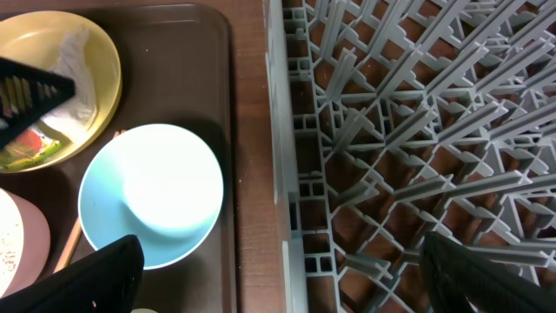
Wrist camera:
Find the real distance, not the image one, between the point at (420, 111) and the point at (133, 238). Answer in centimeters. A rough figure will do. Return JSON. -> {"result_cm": 21}
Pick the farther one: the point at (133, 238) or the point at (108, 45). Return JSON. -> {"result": "point at (108, 45)"}
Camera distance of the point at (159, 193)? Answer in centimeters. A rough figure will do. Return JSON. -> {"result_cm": 28}
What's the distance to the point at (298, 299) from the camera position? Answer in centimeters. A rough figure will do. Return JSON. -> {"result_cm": 16}
